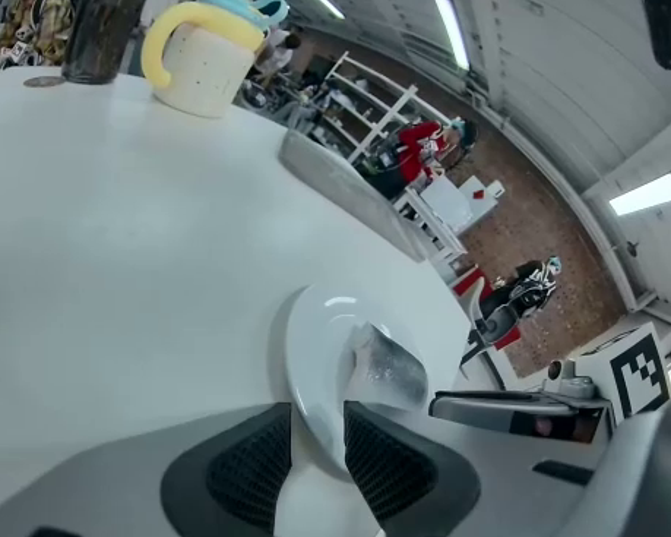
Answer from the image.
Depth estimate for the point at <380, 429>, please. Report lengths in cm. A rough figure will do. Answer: 7cm
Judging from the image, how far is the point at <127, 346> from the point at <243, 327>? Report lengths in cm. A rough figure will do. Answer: 6cm
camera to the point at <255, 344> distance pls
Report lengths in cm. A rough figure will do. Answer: 11cm
